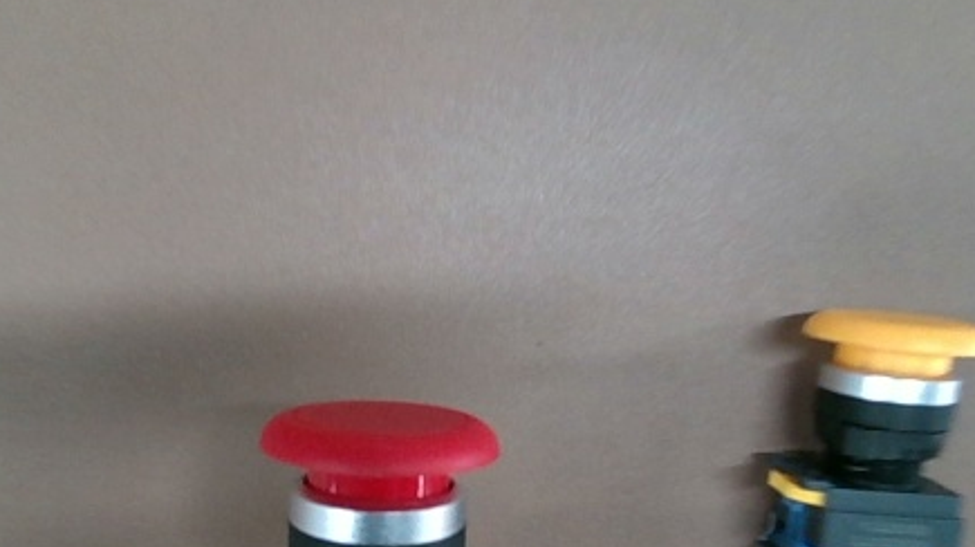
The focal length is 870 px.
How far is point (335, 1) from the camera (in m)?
0.197
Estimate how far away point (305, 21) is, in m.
0.197
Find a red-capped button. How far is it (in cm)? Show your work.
Pixel: (366, 456)
Edges: (267, 455), (498, 455)
Size in the image = 498 − 267 = 231 px
Real size ≈ 3.7 cm
Distance from the camera = focal length × real size ÷ size in the image = 870 × 3.7 ÷ 231 = 13.9 cm
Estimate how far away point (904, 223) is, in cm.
20.8
